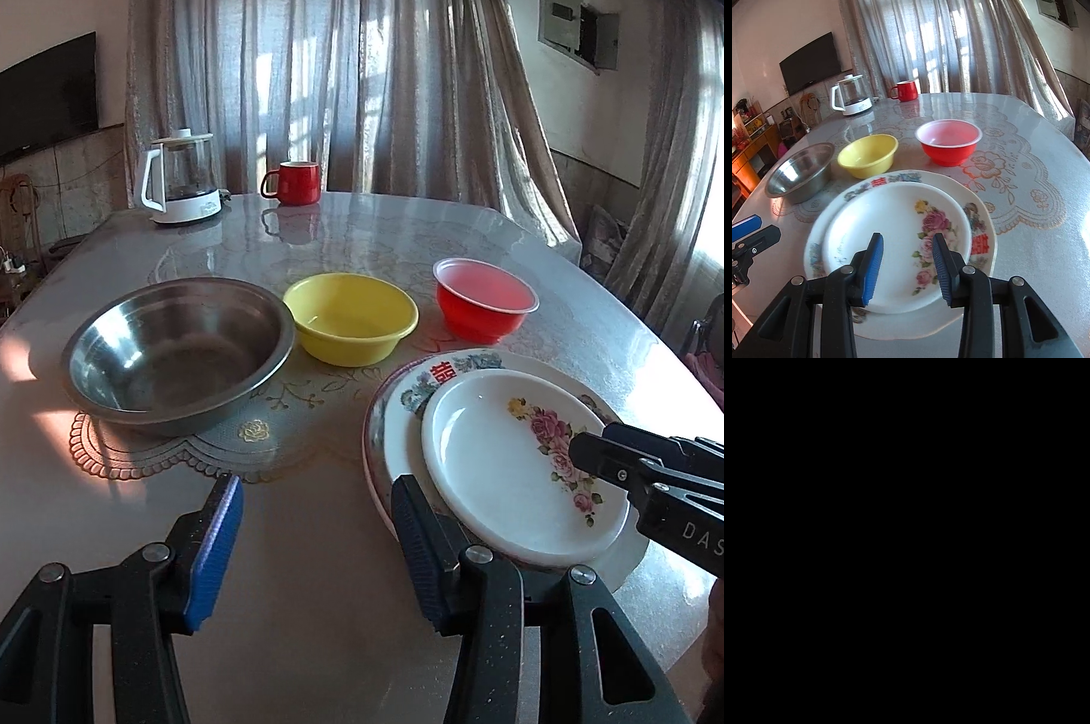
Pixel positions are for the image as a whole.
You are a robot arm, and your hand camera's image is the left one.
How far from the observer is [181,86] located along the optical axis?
1253 millimetres

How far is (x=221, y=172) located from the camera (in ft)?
5.215

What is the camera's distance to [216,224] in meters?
0.590

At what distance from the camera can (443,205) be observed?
83.3cm

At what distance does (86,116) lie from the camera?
3.856ft

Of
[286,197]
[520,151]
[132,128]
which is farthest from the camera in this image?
[520,151]

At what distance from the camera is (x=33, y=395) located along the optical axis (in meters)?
0.232

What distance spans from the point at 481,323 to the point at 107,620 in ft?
1.137

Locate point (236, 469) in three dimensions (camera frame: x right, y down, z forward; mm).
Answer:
(-79, 69, 217)

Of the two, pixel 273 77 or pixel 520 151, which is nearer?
pixel 273 77

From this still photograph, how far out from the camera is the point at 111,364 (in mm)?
241

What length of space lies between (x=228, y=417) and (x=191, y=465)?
0.046 metres

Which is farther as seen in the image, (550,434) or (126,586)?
(550,434)

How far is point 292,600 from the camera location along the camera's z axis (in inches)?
6.21

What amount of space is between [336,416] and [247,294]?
0.411 feet

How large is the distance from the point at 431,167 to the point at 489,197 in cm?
32.3

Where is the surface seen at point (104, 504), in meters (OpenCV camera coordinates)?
(-0.159, 0.089, 0.176)
